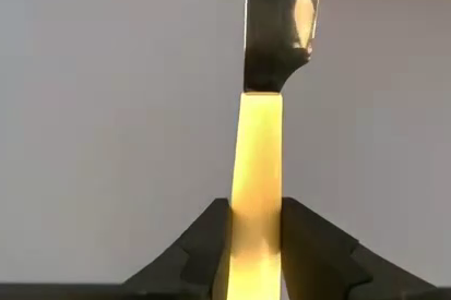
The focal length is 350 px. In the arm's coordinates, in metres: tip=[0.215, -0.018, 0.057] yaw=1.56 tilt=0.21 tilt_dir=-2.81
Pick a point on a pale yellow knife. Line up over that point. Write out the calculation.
Pale yellow knife: at (257, 187)
Going straight down, the gripper lands at: (252, 212)
Offset right in the picture ≈ 0.001 m
Offset up in the picture ≈ 0.011 m
Picture right, in the arm's axes = (cos(yaw), sin(yaw)) = (cos(1.56), sin(1.56)) = (0.011, 1.000)
Picture up, in the arm's axes = (-sin(yaw), cos(yaw)) = (-1.000, 0.011)
Move = offset right · picture right + offset up · picture up = 0.001 · (0.011, 1.000) + 0.011 · (-1.000, 0.011) = (-0.011, 0.001) m
New position = tip + move = (0.215, -0.018) + (-0.011, 0.001) = (0.204, -0.017) m
Length of the move = √((-0.011)² + 0.001²) = 0.011 m
Lined up to begin with (within 0.02 m)? 0.011 < 0.02, so yes
